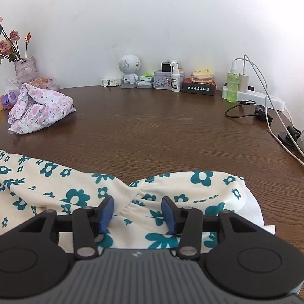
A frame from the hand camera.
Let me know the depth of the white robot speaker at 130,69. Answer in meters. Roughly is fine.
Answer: ~0.60 meters
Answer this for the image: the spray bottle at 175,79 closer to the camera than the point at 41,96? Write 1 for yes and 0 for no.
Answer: 0
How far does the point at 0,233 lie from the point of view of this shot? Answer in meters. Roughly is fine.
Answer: ~0.12 meters
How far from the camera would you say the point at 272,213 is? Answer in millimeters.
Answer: ~160 millimeters
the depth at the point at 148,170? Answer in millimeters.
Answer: ~234 millimeters
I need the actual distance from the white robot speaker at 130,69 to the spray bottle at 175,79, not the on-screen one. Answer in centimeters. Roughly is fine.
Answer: ~19 centimeters
